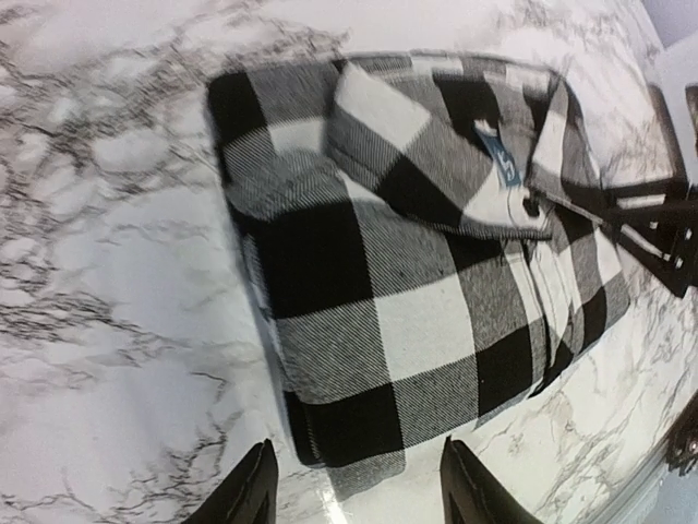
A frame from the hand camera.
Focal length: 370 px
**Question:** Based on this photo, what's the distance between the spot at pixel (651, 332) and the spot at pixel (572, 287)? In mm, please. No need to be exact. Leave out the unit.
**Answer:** 222

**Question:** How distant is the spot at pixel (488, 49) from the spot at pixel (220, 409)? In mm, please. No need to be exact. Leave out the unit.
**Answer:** 284

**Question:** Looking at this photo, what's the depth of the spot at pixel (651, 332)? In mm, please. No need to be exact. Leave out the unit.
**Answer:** 285

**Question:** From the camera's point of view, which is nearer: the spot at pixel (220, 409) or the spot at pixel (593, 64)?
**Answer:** spot at pixel (220, 409)

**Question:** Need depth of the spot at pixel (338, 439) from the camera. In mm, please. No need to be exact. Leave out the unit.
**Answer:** 130

